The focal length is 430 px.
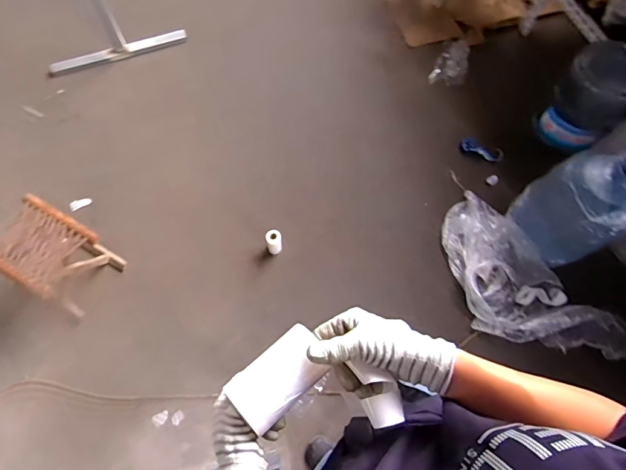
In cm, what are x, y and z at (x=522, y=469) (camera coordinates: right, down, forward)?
(12.6, 14.2, 26.6)

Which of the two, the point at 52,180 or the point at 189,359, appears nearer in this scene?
the point at 189,359

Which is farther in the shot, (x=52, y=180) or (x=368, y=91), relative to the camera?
(x=368, y=91)

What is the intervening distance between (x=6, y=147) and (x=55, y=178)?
228mm

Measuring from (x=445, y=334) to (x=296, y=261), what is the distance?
582mm

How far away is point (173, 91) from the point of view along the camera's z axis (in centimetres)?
209.3

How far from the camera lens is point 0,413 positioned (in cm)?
129.0

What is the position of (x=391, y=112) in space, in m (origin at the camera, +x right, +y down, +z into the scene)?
(0.356, -0.555, 1.980)

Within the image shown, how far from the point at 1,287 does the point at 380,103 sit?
170.7cm

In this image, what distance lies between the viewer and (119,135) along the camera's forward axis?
1991 millimetres

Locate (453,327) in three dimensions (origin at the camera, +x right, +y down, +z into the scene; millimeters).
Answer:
(478, 317, 1497)

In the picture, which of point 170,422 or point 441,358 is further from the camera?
point 170,422

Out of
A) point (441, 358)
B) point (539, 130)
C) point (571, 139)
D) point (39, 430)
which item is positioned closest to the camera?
point (441, 358)

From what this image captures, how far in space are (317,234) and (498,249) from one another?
2.188ft

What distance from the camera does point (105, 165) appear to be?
1.858 metres

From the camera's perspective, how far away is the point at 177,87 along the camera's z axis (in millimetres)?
2111

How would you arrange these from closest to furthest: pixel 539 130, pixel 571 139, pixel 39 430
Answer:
1. pixel 39 430
2. pixel 571 139
3. pixel 539 130

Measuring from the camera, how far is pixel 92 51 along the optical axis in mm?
1925

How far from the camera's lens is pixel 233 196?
1.773 m

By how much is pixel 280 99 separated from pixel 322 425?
1654 millimetres

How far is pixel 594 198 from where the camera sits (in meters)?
1.274

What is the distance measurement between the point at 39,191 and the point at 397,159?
148.3 cm

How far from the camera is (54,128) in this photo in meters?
1.847
